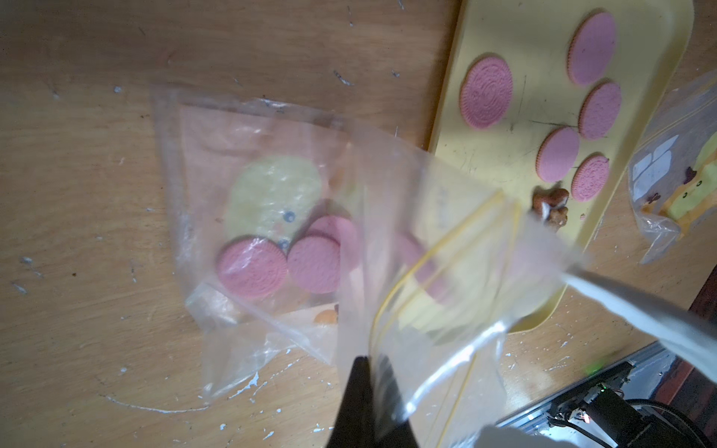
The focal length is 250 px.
- Quick one: depth of the surface at [558, 165] (centimetres)?
= 23.2
- Please report the distance between the lens and the surface at [639, 234]. Report lengths in centimetres.
= 34.0
- i need the depth for the surface at [575, 361]
Report lengths in centimetres.
= 43.5
- farther from camera: the surface at [509, 375] than the surface at [622, 132]? True or false?
= true
- the camera and the surface at [602, 416] less than 30 centimetres apart? True or false?
= false
- Find the distance between the surface at [359, 367] and the camera. Report lengths in centimetres.
= 8.5
